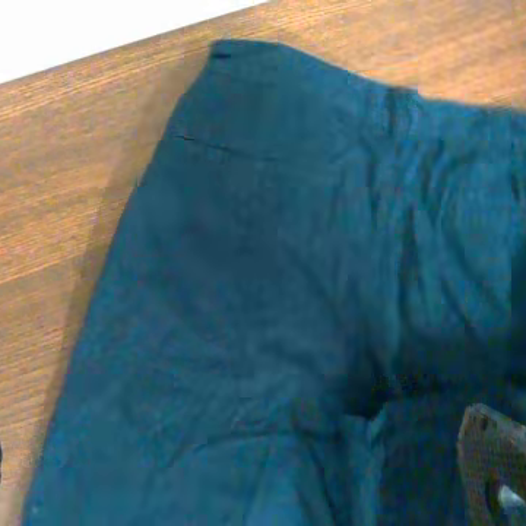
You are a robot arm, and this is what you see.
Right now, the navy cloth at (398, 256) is 31.6 cm from the gripper tips.
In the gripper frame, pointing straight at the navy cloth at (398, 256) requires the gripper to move down.
